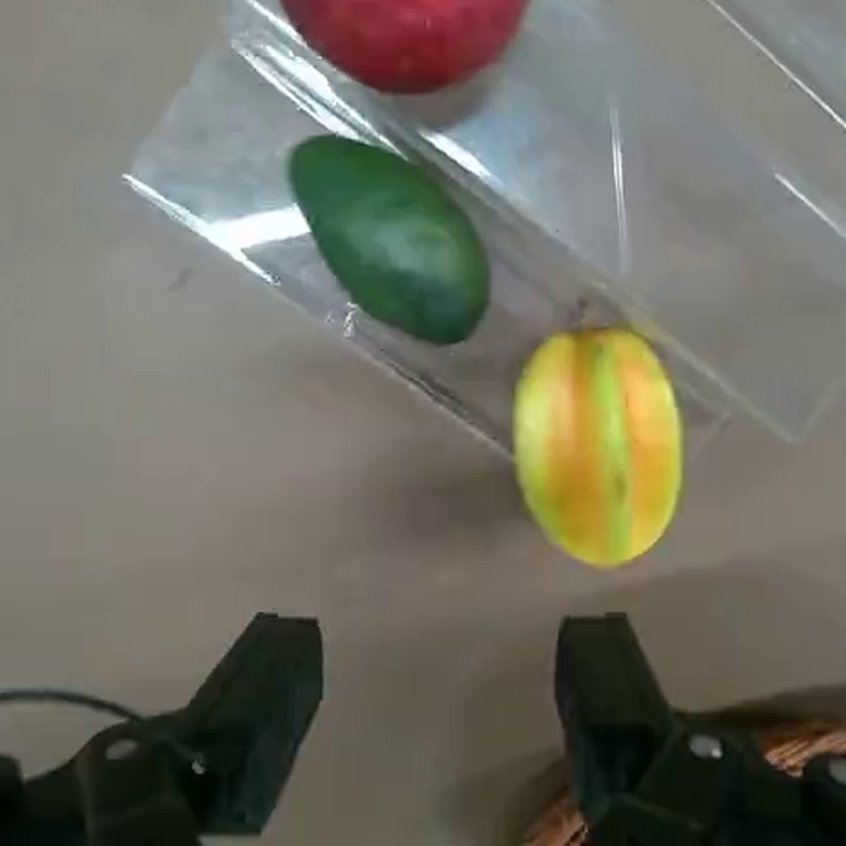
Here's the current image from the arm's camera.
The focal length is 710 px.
> Which way, right or left in the camera view, would the fruit at pixel column 598, row 417 need to slide to close the horizontal gap with the apple?
Left
> Starting at the apple in the picture, which direction, left or right, leads horizontally to the fruit at pixel column 598, row 417?
Right
> Suppose someone stood far beyond both objects, looking straight back toward the camera. Which would be nearer to them, the apple or the fruit at pixel column 598, row 417?
The fruit
> If the robot collected items in top-down order as shown in the photo, which of the fruit at pixel column 598, row 417 or the apple would be collected earlier?
The apple
> At a constant speed, which of the fruit at pixel column 598, row 417 or the apple would the camera reach sooner if heading straight for it?
The apple
